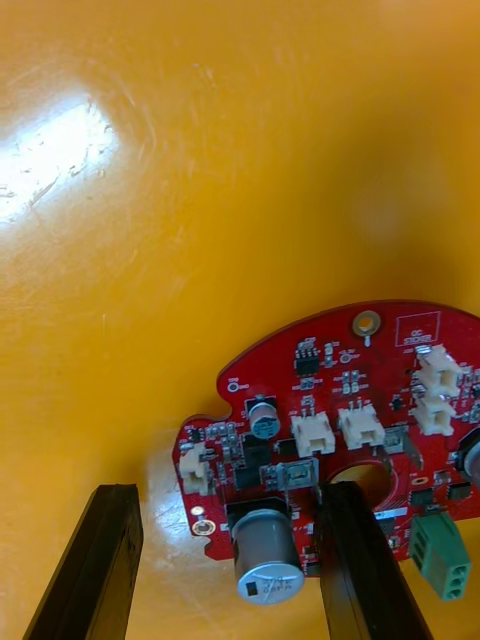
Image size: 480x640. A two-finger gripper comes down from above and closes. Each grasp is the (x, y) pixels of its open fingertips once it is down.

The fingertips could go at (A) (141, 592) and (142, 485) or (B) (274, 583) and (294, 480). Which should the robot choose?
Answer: B

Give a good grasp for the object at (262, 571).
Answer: [[187, 552], [333, 520]]

